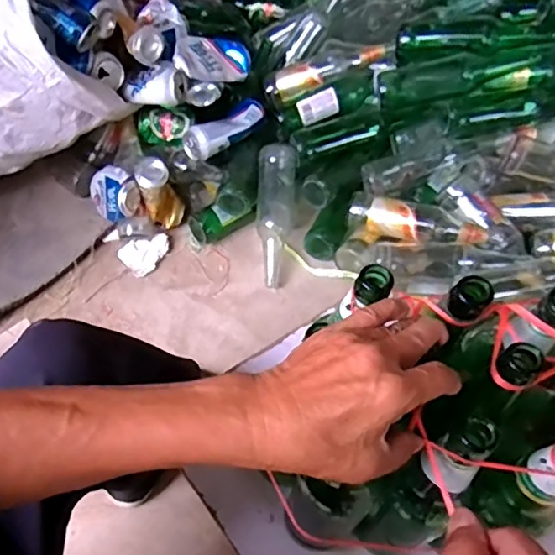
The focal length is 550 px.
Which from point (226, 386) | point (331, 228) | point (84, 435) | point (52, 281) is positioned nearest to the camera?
point (84, 435)

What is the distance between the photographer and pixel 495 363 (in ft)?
1.354

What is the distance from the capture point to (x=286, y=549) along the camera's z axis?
1.791ft

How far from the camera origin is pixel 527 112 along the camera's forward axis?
3.569 ft

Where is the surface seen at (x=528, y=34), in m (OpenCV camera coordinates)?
(0.415, -0.402, 1.074)

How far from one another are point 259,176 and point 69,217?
1.259ft

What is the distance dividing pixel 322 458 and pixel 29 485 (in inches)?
6.86

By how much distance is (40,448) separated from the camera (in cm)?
29.5

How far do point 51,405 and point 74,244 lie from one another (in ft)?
2.600

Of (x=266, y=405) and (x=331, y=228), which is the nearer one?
(x=266, y=405)

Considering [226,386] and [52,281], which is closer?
[226,386]

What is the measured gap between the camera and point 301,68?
116.3 cm

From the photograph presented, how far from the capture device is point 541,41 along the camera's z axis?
41.76 inches

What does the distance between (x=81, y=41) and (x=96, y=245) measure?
350mm

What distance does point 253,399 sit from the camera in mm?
329

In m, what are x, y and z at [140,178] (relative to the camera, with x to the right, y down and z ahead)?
(-0.248, -0.173, 0.998)

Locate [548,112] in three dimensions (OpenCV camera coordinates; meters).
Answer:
(0.451, -0.271, 1.064)

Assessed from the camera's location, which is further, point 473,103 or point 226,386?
point 473,103

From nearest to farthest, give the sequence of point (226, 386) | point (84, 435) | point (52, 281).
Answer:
point (84, 435) → point (226, 386) → point (52, 281)

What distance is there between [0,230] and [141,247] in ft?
0.922

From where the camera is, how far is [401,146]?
1.128 metres

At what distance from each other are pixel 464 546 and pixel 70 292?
0.860 metres

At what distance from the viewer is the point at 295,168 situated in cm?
110.7
